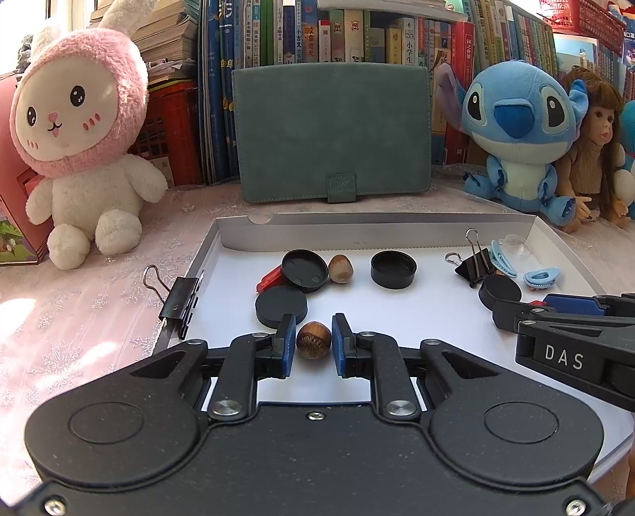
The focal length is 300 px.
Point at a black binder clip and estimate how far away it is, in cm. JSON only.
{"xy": [477, 267], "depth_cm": 20.5}
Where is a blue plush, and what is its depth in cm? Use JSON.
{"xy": [514, 110], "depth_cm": 22.9}
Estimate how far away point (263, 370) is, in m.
0.096
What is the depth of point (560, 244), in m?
0.200
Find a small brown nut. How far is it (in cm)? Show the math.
Location: (314, 335)
Edge pixels: (313, 321), (313, 359)
Size in the image = 359 - 321 = 38 px
Physical size ≈ 2.1 cm
Distance from the camera = focal length · physical size / size in the image = 300 · 2.1 / 38 = 16.6 cm
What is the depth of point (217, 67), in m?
0.294
